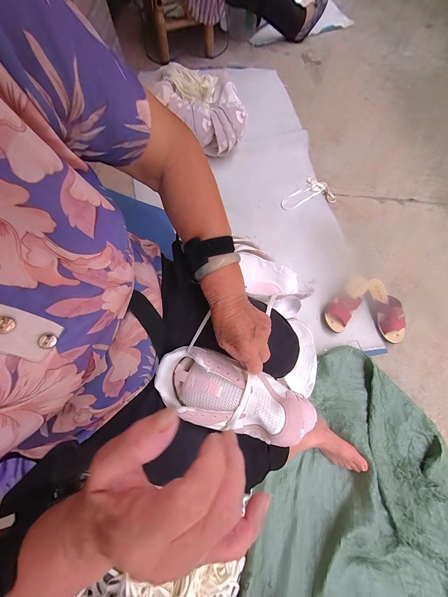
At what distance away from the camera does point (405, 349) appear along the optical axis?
2.506 feet

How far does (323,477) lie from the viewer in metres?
0.625

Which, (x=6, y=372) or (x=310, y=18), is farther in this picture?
(x=310, y=18)

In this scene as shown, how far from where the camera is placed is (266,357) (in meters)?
0.306

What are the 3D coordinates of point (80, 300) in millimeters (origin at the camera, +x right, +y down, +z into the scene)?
(-124, 3, 191)

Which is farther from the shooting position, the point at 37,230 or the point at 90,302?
the point at 90,302

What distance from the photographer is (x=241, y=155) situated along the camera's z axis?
1.042m

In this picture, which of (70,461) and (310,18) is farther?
(310,18)

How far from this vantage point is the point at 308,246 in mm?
905

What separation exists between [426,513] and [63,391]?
3.076 ft

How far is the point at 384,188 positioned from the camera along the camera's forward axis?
983 millimetres

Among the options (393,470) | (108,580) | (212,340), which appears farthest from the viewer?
(393,470)

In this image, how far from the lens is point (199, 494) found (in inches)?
4.26

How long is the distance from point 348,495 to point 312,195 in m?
1.052

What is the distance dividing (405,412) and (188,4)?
1.781 metres

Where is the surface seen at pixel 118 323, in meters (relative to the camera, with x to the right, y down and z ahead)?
(-0.123, 0.030, 0.257)

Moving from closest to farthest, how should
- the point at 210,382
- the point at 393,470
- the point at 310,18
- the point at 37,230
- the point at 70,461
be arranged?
the point at 37,230, the point at 70,461, the point at 210,382, the point at 393,470, the point at 310,18

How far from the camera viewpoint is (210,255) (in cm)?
28.2

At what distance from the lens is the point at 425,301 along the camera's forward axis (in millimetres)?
826

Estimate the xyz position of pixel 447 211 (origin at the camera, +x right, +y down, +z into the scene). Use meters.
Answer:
(0.928, -0.358, 0.958)

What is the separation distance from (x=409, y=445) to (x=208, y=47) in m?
1.867

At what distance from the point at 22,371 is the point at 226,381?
0.741 feet

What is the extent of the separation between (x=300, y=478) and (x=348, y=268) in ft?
2.327
